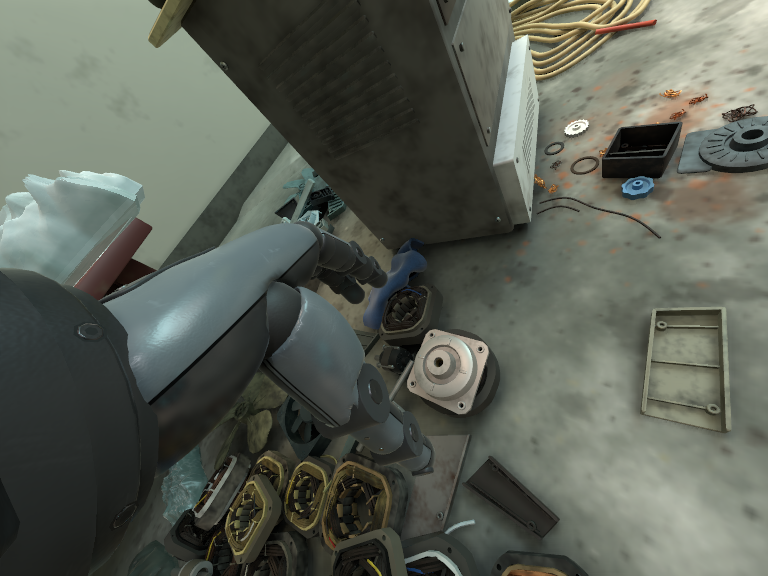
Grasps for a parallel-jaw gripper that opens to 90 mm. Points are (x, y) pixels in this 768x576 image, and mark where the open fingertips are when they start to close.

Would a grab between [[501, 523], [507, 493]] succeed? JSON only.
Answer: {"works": true}

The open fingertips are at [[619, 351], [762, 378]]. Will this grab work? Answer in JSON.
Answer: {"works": true}

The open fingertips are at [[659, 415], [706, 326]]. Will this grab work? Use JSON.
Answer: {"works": false, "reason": "finger_hits_object"}

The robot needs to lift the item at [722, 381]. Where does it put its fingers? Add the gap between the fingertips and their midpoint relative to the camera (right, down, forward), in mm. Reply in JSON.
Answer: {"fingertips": [[628, 354], [747, 375]], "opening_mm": 68, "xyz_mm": [250, 63, 234]}

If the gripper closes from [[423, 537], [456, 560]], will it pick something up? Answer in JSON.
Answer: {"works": false, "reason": "misses"}

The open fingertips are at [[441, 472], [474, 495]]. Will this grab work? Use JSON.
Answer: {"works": false, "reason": "blocked"}

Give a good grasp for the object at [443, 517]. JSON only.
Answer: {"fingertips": [[437, 487], [469, 507]]}

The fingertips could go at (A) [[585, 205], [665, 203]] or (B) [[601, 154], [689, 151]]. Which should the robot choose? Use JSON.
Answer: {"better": "B", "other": "misses"}

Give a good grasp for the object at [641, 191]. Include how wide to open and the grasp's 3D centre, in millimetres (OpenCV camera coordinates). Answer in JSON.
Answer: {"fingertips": [[594, 168], [679, 167]], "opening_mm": 80, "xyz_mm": [298, -144, 334]}

